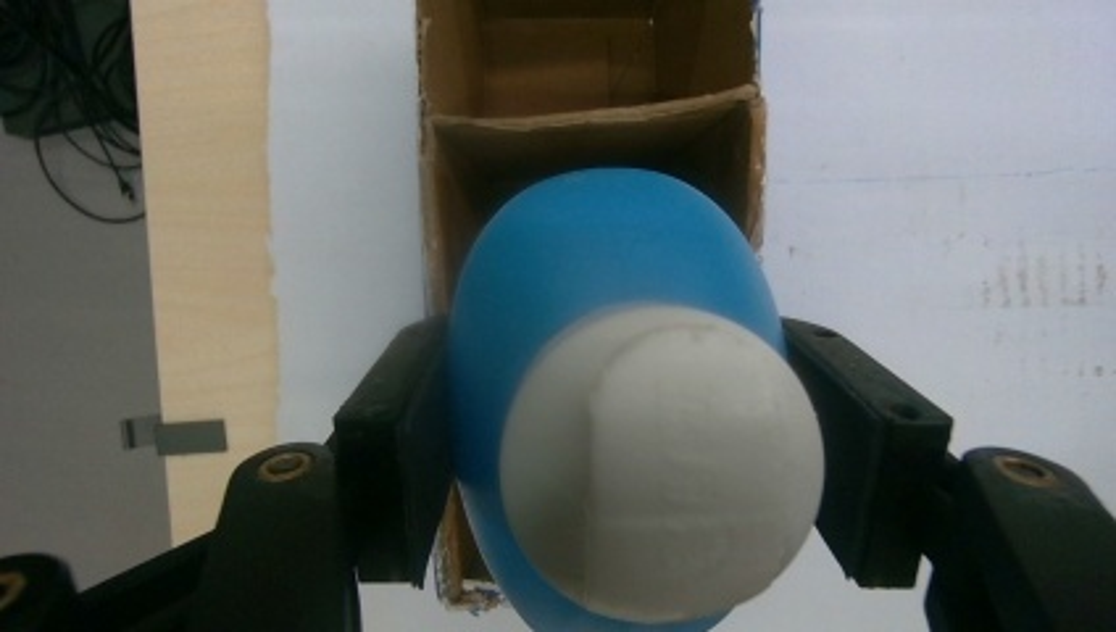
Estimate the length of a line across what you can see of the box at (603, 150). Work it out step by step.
True size ~ 9.6 cm
Edges: (423, 156), (762, 146)
Size in the image = sqrt((762 - 423)**2 + (156 - 146)**2) = 339 px
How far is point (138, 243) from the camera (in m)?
1.023
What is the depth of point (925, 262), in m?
0.327
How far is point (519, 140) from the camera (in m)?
0.173
